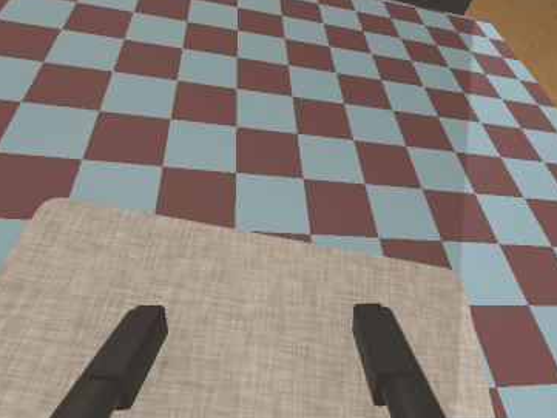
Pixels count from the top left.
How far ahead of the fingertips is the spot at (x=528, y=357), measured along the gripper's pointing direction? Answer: 2.1 cm
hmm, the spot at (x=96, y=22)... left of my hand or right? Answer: left
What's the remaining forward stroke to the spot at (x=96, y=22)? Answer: 17.5 cm
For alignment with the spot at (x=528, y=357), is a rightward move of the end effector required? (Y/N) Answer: Y
